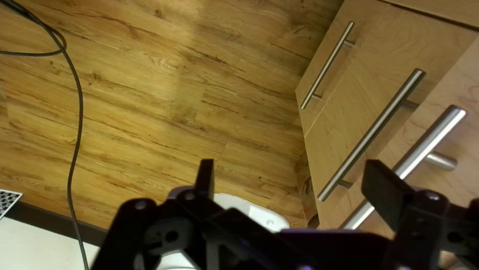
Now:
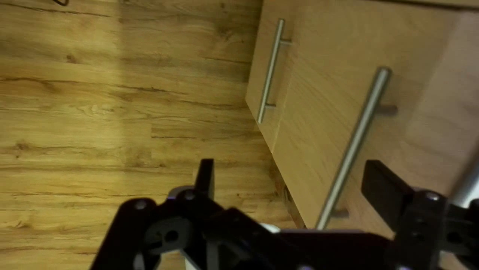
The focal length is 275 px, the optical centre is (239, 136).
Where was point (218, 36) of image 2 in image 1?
[289, 27]
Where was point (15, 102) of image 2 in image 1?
[103, 38]
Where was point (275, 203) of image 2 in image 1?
[291, 197]
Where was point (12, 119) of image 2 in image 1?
[97, 51]
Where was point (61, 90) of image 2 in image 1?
[141, 38]
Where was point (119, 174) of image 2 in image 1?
[164, 125]
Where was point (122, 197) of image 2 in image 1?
[160, 146]
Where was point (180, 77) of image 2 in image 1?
[243, 54]
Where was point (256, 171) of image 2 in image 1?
[282, 162]
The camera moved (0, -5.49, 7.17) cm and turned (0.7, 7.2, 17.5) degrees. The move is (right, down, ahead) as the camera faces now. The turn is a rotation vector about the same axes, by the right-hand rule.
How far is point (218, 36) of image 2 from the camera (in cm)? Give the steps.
Same point in image 1: (289, 27)
Lens distortion: small
Without the rotation = (289, 27) rotated by (-0.7, -7.2, -17.5) degrees = (220, 27)
Parallax in y = 27 - 36 = -9 px, too small to triangulate
Depth by eye: about 81.6 cm
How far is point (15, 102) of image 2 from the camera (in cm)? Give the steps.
Same point in image 1: (103, 38)
Lens distortion: small
Without the rotation = (103, 38) rotated by (-0.7, -7.2, -17.5) degrees = (33, 88)
Parallax in x = 33 - 15 = 18 px
Pixels from centre = 33 - 239 = -206 px
Depth = (focal length * move right - pixels from centre * move ahead) / parallax = (275 * 0 - (-206) * 7.17) / 18 = (0 - (-1477.02)) / 18 = 1477.02 / 18 = 82.1 cm
